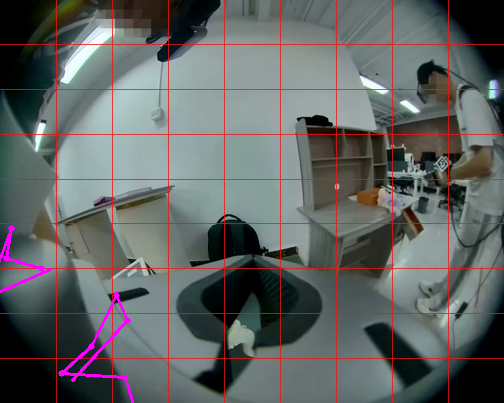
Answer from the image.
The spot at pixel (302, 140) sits 0.696m from the camera.
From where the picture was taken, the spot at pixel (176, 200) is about 0.792m away.
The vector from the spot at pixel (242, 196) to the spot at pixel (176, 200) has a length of 0.497m.
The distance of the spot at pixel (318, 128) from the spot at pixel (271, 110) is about 0.340m.
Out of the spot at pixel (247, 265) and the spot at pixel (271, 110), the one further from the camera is the spot at pixel (271, 110).
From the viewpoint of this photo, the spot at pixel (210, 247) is 0.629m away.
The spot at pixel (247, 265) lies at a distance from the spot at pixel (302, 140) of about 0.814m.
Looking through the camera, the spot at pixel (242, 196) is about 0.816m away.
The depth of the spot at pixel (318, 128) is 0.648m.
